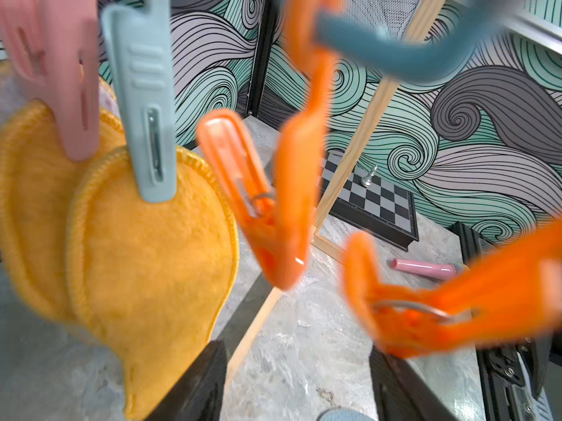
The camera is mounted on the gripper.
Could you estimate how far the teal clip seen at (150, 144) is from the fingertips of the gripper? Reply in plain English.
9.8 cm in a straight line.
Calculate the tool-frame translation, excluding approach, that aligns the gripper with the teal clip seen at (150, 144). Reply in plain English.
Move the gripper 6.0 cm left and 6.9 cm up.
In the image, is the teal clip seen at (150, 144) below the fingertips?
No.
